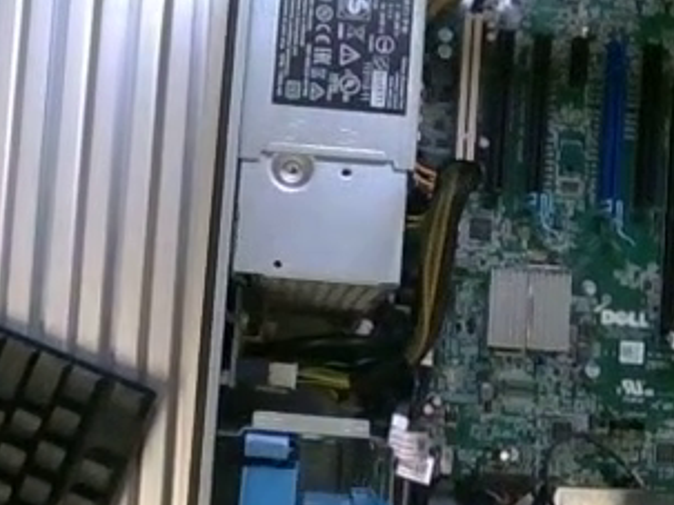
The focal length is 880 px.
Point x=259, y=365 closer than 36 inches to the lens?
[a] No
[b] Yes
[b] Yes
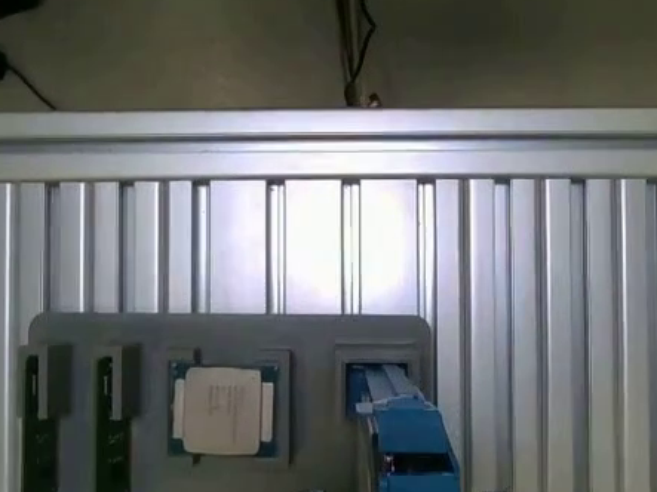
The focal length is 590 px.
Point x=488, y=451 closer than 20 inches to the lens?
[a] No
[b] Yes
[b] Yes
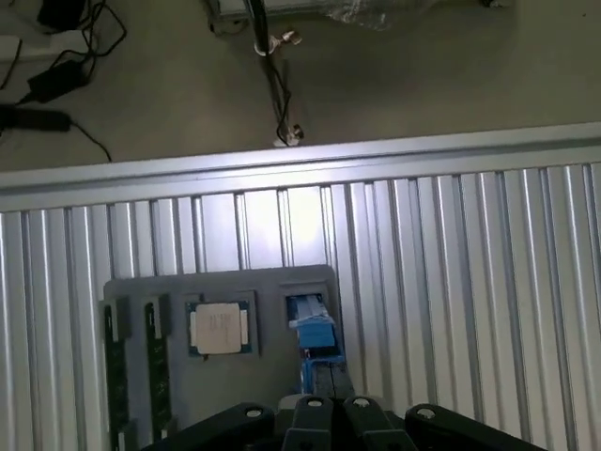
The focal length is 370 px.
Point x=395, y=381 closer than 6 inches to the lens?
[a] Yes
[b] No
[b] No
